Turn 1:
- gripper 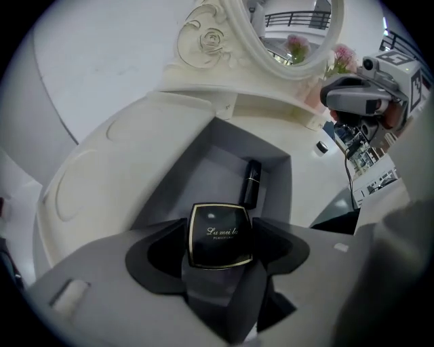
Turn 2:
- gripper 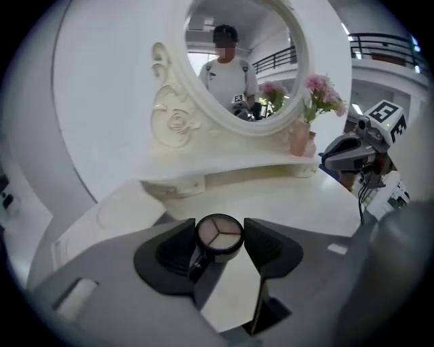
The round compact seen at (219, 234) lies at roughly 8.6 cm from the camera.
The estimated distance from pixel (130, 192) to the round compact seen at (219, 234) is 20.7 cm.
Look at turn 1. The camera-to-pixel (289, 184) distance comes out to 10.4 cm.
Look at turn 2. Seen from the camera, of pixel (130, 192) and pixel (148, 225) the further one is pixel (130, 192).
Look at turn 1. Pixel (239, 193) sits 13.3 cm from the camera.
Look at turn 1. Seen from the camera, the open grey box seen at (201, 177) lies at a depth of 13.6 cm.
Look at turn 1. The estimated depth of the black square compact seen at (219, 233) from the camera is 9.3 cm.
